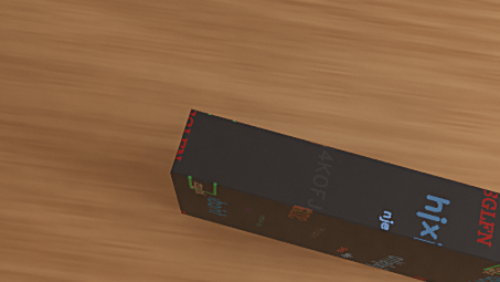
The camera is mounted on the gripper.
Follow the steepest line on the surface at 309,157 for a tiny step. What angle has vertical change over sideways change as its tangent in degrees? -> ~0°
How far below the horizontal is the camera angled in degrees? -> ~69°
